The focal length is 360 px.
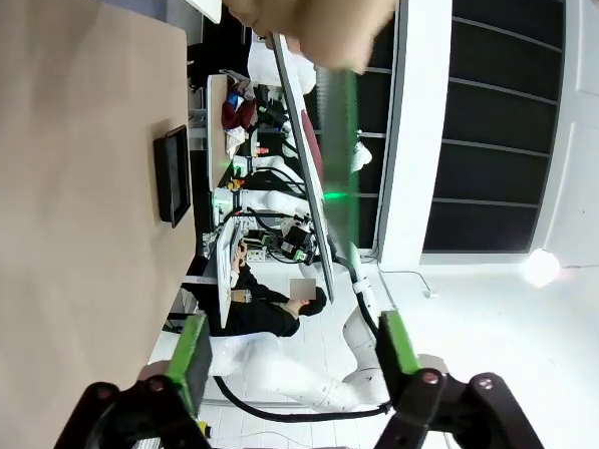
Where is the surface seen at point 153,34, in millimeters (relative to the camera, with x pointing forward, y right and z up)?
(556, -263, 342)

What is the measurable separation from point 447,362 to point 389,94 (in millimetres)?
3403

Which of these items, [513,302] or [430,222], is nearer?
[513,302]

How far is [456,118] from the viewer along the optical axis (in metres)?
4.65

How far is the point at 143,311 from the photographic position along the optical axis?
0.59m

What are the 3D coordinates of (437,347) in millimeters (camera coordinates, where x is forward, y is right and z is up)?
(3940, 1644, -1456)

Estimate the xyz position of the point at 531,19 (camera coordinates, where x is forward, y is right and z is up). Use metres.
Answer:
(3.929, 3.392, 2.995)

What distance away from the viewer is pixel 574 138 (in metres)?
4.25

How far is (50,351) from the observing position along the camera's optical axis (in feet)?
0.97

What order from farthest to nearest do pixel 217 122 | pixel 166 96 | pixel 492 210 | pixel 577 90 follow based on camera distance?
pixel 492 210 → pixel 577 90 → pixel 217 122 → pixel 166 96

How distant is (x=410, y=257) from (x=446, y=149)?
5.470 ft

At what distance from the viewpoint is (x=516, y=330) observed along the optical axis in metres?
4.10

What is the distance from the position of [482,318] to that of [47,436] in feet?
16.48

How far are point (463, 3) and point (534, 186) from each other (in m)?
3.11

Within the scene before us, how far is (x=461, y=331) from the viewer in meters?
4.15

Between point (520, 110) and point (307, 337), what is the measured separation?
4421 mm

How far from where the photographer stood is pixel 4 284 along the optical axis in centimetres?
23.3

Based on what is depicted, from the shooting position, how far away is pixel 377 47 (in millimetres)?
4218

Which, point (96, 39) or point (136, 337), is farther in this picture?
point (136, 337)

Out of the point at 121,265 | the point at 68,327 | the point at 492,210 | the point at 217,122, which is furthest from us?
the point at 492,210

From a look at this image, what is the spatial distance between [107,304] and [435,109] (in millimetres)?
4632

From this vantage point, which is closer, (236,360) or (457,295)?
(236,360)

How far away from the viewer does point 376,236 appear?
17.408 ft
